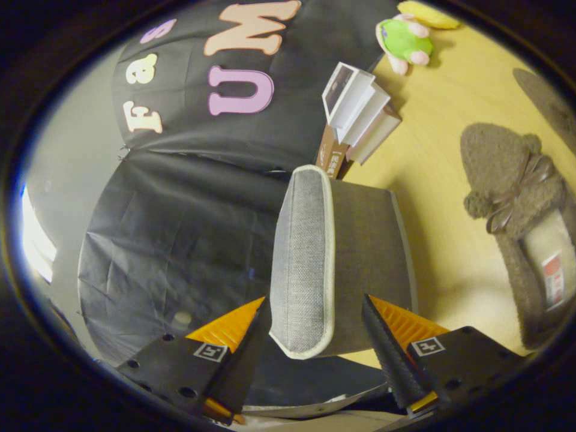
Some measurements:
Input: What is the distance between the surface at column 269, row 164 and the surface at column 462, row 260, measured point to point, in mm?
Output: 1024 millimeters
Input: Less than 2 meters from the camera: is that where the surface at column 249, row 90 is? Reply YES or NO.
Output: YES
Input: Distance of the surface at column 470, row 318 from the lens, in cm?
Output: 11.7 centimeters
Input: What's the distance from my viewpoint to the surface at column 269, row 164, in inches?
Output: 41.5 inches
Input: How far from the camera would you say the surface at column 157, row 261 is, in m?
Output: 0.750 meters
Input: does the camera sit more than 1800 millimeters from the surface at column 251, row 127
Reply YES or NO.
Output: NO
